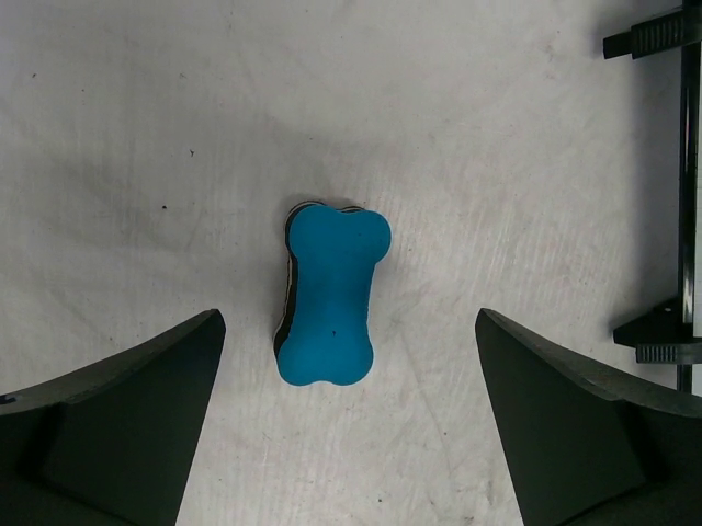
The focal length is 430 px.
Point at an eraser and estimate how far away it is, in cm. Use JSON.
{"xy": [330, 297], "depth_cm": 16.3}
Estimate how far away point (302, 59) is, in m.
0.156
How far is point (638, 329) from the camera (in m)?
0.225
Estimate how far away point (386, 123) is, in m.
0.169
